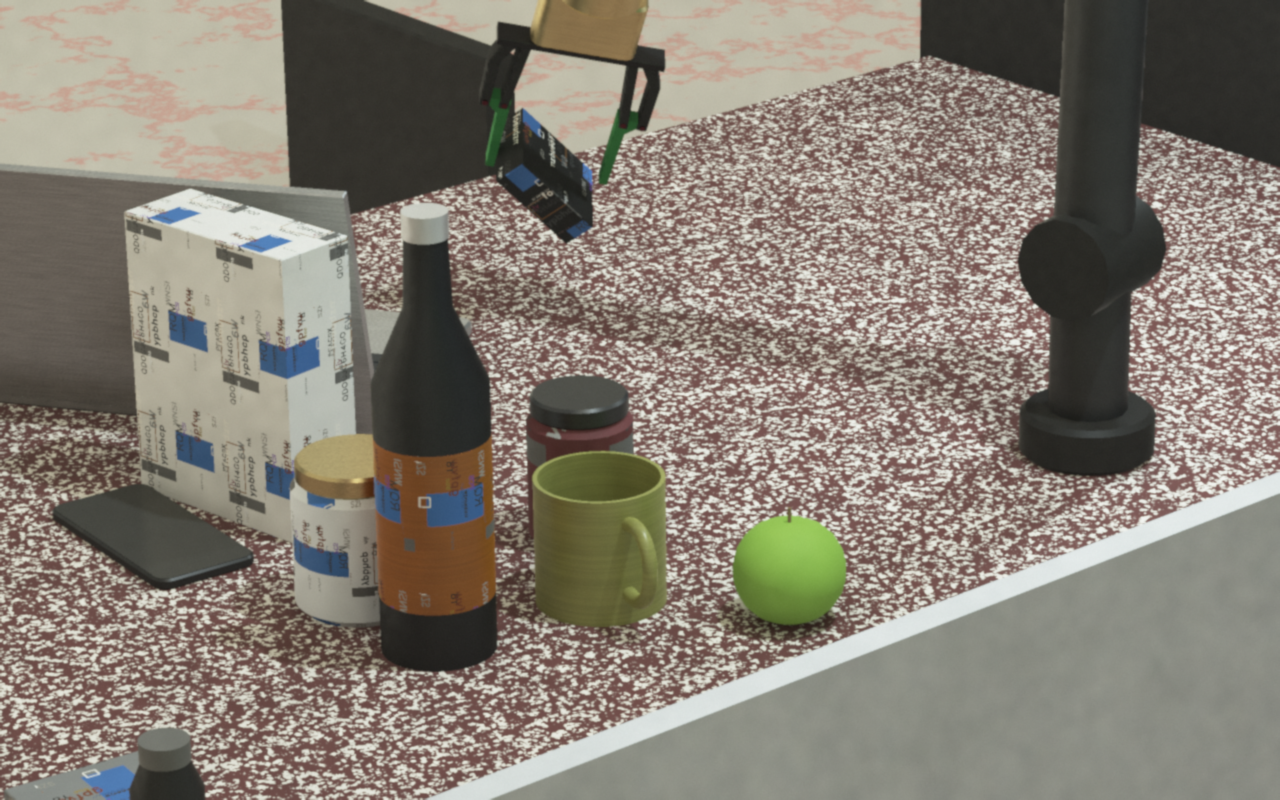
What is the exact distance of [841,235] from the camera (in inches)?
134.41

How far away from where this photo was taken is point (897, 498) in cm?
290.4

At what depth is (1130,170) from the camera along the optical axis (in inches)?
113.29

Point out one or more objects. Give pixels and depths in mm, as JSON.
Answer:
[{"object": "box", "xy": [545, 176], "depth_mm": 3175}, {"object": "mug", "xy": [600, 538], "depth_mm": 2690}]

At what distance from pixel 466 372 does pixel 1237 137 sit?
1.196 m

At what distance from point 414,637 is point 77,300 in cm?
50.4

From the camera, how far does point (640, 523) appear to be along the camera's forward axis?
8.782 ft

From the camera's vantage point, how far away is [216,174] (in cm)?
633.4

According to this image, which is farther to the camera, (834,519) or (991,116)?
(991,116)

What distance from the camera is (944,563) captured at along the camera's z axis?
9.188 ft

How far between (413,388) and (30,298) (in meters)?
0.537

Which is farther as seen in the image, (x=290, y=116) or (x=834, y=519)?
(x=290, y=116)

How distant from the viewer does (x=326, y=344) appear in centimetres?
281.9

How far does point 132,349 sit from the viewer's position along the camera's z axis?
3027 millimetres

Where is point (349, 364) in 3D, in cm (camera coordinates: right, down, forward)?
(-20.0, -2.4, 284.1)

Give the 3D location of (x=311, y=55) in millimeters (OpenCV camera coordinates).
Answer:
(-469, -492, 5883)

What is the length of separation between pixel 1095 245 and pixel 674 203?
69.1 cm

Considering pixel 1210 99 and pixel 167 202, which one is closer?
pixel 167 202
